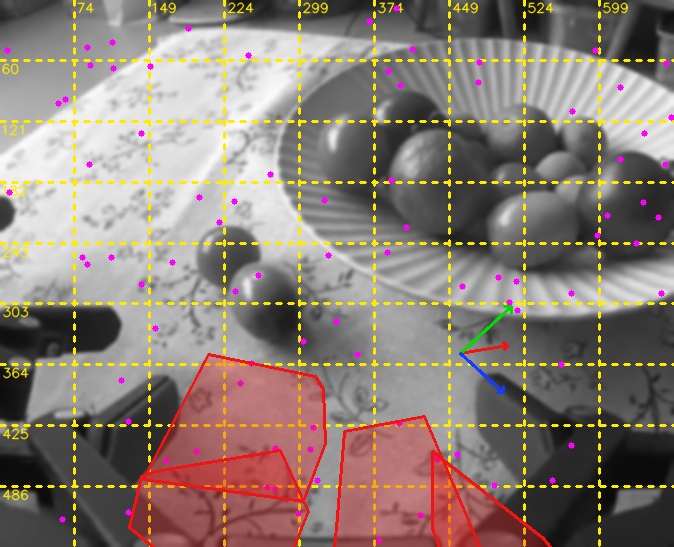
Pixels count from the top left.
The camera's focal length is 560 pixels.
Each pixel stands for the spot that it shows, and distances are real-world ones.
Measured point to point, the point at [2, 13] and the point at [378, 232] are 226.4 cm apart.
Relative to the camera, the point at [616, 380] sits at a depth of 19.0 cm.
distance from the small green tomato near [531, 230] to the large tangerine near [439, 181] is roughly 3.8 cm
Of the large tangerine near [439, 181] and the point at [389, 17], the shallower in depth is the large tangerine near [439, 181].
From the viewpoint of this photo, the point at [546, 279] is 19.3 cm away.
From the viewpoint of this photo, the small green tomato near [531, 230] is 19.2 cm away.
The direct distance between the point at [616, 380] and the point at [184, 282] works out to 18.6 cm.
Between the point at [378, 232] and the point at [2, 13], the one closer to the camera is the point at [378, 232].
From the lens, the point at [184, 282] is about 25.0 cm away.
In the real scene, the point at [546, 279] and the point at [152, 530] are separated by 16.7 cm, point to point.
